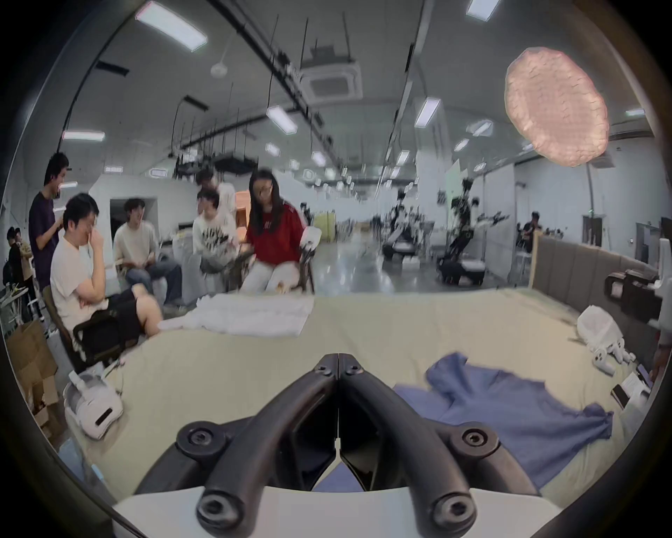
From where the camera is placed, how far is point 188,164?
5121 millimetres

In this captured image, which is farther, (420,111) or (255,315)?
(420,111)

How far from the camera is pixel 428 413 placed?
315 millimetres

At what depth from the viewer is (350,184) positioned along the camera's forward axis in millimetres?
6983

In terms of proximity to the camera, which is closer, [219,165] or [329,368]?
[329,368]

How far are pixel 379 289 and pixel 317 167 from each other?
20.546 feet

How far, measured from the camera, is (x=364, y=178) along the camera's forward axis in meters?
6.830

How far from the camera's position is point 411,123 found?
531.5 centimetres

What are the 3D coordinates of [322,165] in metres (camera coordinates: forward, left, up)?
(6.985, 0.540, 4.017)

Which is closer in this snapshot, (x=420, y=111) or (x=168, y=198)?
(x=420, y=111)

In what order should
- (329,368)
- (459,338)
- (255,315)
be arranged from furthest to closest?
(255,315), (459,338), (329,368)

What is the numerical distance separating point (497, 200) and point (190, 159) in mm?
8622

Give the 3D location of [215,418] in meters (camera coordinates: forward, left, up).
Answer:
(0.298, 0.264, -0.324)

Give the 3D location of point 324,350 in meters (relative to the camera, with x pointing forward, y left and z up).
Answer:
(0.576, 0.038, -0.248)

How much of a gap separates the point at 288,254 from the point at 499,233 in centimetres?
311.8

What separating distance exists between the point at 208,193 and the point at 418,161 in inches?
232.75

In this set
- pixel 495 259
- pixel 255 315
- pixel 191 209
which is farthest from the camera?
pixel 191 209

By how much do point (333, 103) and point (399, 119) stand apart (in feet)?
7.207

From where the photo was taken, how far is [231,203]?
6.123ft

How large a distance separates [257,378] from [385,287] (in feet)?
7.762

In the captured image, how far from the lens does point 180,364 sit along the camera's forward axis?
1.472 ft

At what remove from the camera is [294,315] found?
81.6 cm

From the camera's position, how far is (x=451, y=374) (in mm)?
410
